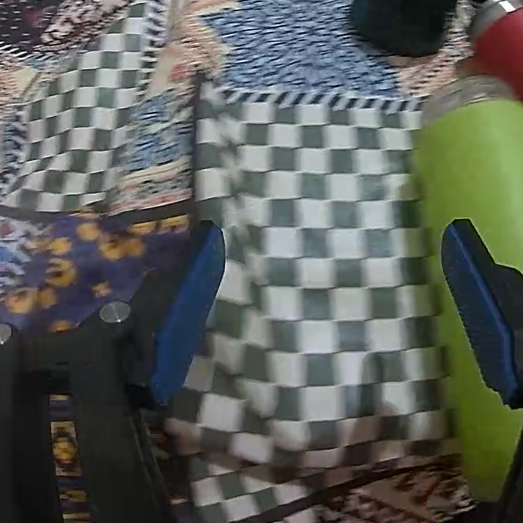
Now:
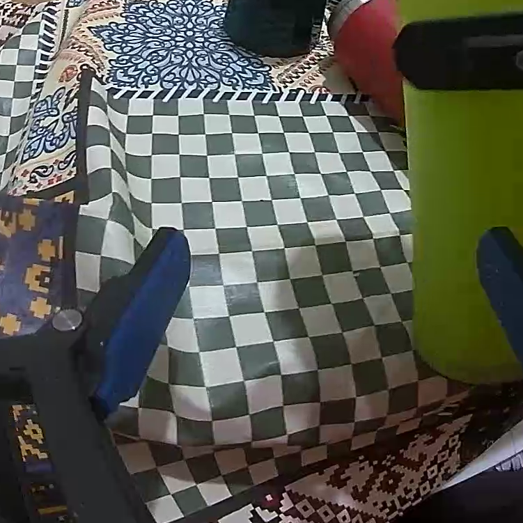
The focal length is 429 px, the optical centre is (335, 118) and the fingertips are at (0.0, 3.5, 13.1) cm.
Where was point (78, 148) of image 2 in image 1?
[189, 167]
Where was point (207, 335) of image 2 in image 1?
[310, 370]
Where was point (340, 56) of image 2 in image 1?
[479, 66]
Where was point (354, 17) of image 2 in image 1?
[498, 25]
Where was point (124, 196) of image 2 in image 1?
[237, 225]
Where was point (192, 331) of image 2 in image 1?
[297, 365]
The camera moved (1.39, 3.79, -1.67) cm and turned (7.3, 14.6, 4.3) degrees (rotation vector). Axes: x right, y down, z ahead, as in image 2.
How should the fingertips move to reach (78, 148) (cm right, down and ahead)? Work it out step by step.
In image 1: (189, 167)
Lens distortion: large, but it mostly cancels out here
Without the rotation = (189, 167) rotated by (-7.3, -14.6, -4.3) degrees = (53, 252)
Parallax in y = 252 - 148 = 104 px
Pixels from centre = 252 - 118 = 134 px
Depth = (focal length * move down - pixels from centre * move ahead) / parallax = (429 * 3.79 - 134 * (-1.67)) / 104 = (1625.91 - (-223.78)) / 104 = 1849.69 / 104 = 17.8 cm
Right of the camera ≈ -12.3 cm
Down from the camera ≈ 1.4 cm
Offset = (right, down, depth) - fingertips = (-12.3, 1.4, 17.8) - (0.0, 3.5, 13.1) = (-12.3, -2.1, 4.7) cm
Between the fingers? no
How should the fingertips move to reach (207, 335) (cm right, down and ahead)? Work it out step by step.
In image 1: (310, 370)
Lens distortion: too large to triangulate
Estimated depth ≈ 15.1 cm
Right of the camera ≈ -5.1 cm
Down from the camera ≈ 8.7 cm
Offset = (right, down, depth) - fingertips = (-5.1, 8.7, 15.1) - (0.0, 3.5, 13.1) = (-5.1, 5.2, 2.0) cm
Between the fingers? no
